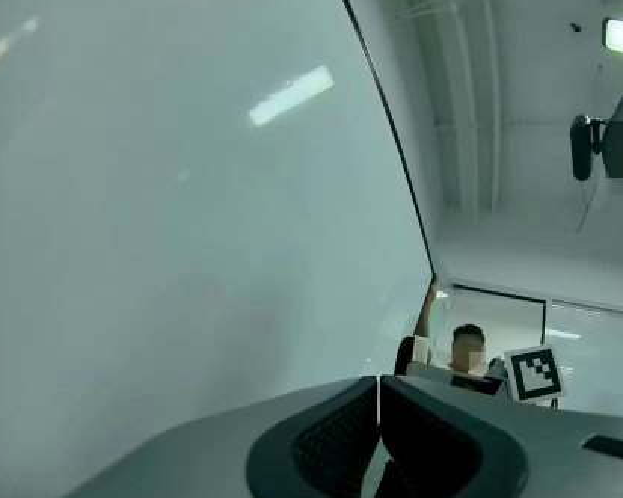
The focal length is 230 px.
Please compare pixel 475,305 and pixel 402,254 and say which is nearer to the camera.
Answer: pixel 402,254
Please compare pixel 435,135 and pixel 175,298 and say which is nearer to the camera.
Answer: pixel 175,298
Please compare pixel 540,341 and pixel 368,292 and say which is nearer to the camera.
Answer: pixel 368,292
Estimate the real-world distance between pixel 402,254 and pixel 540,341. Report lengths in inches. Round it. Number only.
Answer: 73
Estimate depth: pixel 545,242. Report lengths in inches. Round it. Number only.
Answer: 63
Distance between pixel 175,298 and pixel 545,242 please
Report lengths in inches. Round it. Number only.
Answer: 114
